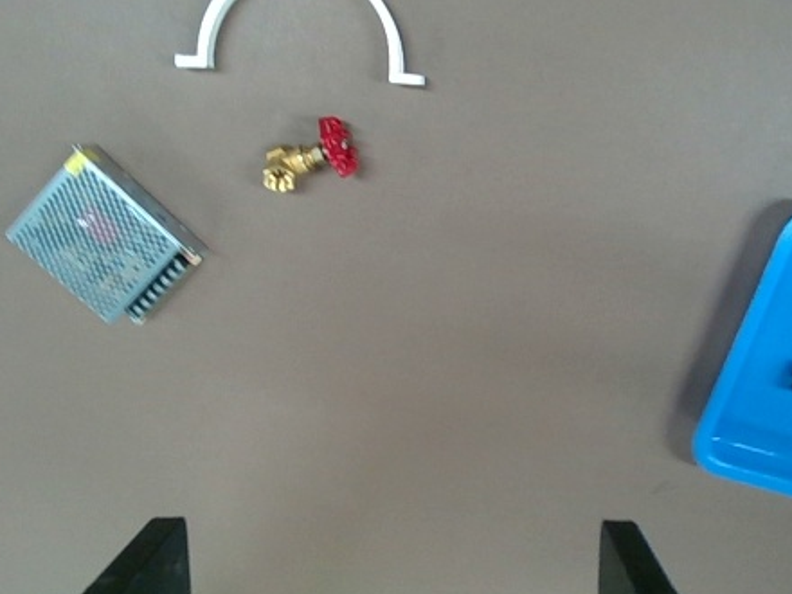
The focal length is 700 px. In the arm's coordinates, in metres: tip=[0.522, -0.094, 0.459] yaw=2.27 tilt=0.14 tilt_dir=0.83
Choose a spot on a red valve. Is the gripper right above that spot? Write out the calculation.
Red valve: at (337, 146)
Going straight down, the gripper lands at: (415, 245)
Error right in the picture ≈ -0.059 m
Error up in the picture ≈ 0.089 m
Picture right, in the arm's axes = (cos(yaw), sin(yaw)) = (cos(2.27), sin(2.27)) = (-0.644, 0.765)
Picture up, in the arm's axes = (-sin(yaw), cos(yaw)) = (-0.765, -0.644)
Move = error right × picture right + error up × picture up = -0.059 × (-0.644, 0.765) + 0.089 × (-0.765, -0.644) = (-0.030, -0.102) m
Target = tip + move = (0.522, -0.094) + (-0.030, -0.102) = (0.492, -0.196) m
Distance to move = √((-0.030)² + (-0.102)²) = 0.106 m
Lined up (within 0.02 m)? 0.106 ≥ 0.02, so no
